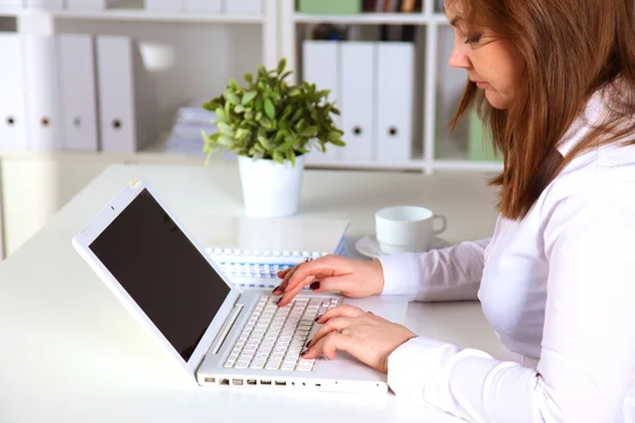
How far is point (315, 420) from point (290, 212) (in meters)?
0.74

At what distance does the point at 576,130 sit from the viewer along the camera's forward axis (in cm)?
113

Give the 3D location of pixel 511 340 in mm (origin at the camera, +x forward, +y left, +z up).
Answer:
(1251, -251, -167)

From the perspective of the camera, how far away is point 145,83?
318cm

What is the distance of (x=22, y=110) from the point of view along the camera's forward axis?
3.01 metres

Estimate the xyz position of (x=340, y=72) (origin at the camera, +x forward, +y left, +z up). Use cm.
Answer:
(285, -7, 41)

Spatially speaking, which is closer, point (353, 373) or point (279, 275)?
point (353, 373)

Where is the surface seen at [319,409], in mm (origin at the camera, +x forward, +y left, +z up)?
(1109, -3, -228)

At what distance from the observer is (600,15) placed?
3.60 ft

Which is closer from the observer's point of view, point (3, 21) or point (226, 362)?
point (226, 362)

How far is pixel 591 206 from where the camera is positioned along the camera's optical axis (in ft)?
3.47

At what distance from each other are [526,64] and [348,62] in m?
1.73

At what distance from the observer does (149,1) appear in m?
2.92

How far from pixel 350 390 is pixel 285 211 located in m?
0.67

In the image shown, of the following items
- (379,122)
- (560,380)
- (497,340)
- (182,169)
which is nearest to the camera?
(560,380)

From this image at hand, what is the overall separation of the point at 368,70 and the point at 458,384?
1.85 meters

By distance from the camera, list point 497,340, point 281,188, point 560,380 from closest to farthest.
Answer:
point 560,380 → point 497,340 → point 281,188

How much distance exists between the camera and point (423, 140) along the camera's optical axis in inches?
121

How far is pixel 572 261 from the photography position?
1.03m

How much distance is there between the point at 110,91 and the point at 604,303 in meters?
2.21

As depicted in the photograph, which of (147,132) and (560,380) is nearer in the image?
(560,380)

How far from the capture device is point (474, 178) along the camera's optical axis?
2.05m

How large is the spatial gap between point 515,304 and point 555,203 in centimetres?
17
